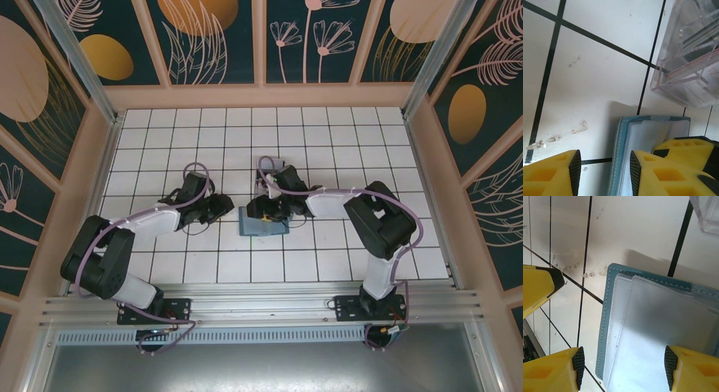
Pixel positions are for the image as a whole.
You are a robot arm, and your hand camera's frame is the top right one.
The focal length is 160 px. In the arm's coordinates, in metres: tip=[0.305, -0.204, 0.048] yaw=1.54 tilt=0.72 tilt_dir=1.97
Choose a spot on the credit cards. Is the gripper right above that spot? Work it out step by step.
Credit cards: at (712, 67)
Spot straight below the gripper: (572, 135)
Offset right in the picture: about 0.120 m
Offset up in the picture: about 0.052 m
Picture right, in the arm's axes = (cos(yaw), sin(yaw)) = (cos(1.54), sin(1.54)) = (0.031, 1.000)
Picture up, in the arm's axes = (-sin(yaw), cos(yaw)) = (-1.000, 0.031)
Move = offset right * picture right + offset up * picture up = 0.120 * (0.031, 1.000) + 0.052 * (-1.000, 0.031) = (-0.048, 0.122) m
Goal = tip + move = (0.305, -0.204) + (-0.048, 0.122) = (0.257, -0.082) m
Distance to move = sqrt((-0.048)^2 + 0.122^2) = 0.131 m
Lined up (within 0.02 m)? 0.131 >= 0.02, so no
